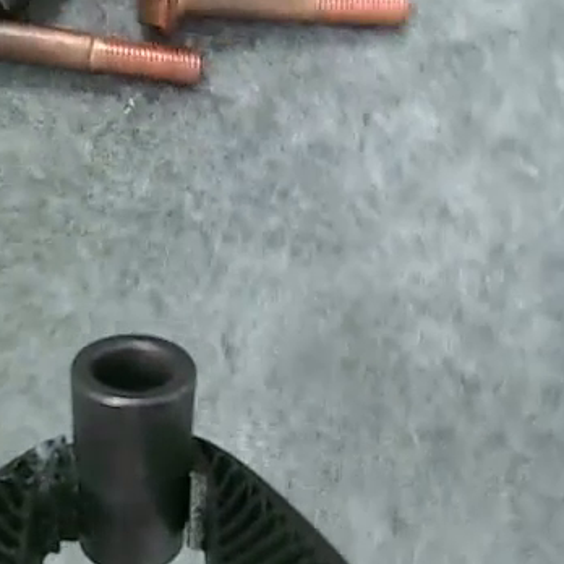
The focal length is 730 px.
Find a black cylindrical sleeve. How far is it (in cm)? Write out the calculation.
Position in the image: (132, 452)
Edge pixels: (72, 453), (193, 453)
Apparent span = 193 − 72 = 121 px
Real span ≈ 2.0 cm
Distance = focal length × real span ÷ apparent span = 730 × 2.0 ÷ 121 = 12.1 cm
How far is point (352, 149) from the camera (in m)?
0.21
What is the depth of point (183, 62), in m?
0.20
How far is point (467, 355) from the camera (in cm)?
21.4
